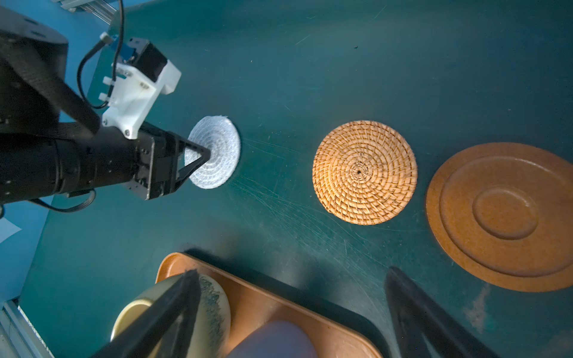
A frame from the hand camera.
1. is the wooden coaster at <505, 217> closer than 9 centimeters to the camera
No.
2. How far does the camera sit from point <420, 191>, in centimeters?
19.7 centimeters.
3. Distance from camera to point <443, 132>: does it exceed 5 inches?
Yes.
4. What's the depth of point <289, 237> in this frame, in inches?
9.4 inches.
